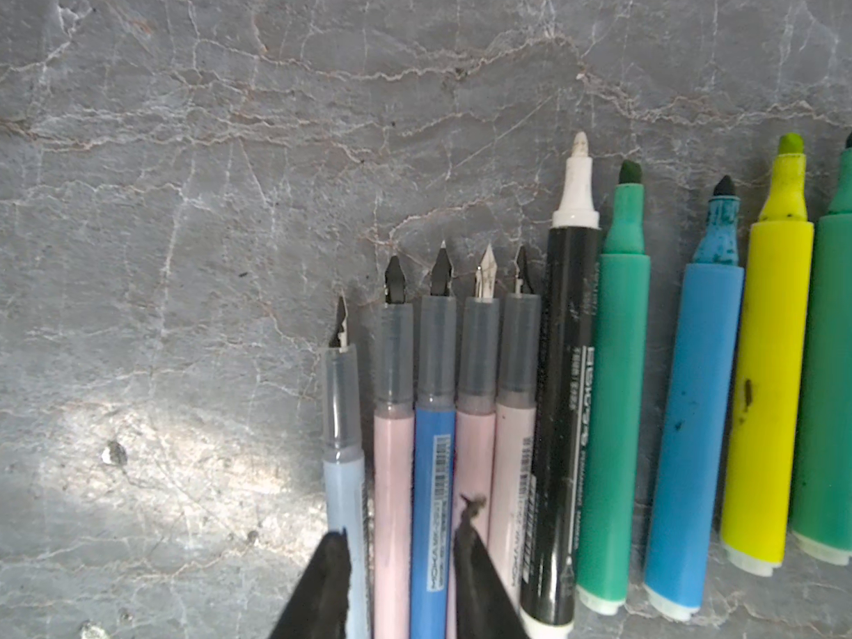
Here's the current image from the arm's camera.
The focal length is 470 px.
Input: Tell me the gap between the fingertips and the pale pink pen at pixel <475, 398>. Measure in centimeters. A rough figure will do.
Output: 5 centimetres
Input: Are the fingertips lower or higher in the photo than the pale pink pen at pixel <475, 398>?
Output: lower
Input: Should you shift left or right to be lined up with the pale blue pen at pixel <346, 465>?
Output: left
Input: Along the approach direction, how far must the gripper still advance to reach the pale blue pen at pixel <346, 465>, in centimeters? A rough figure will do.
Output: 4 centimetres
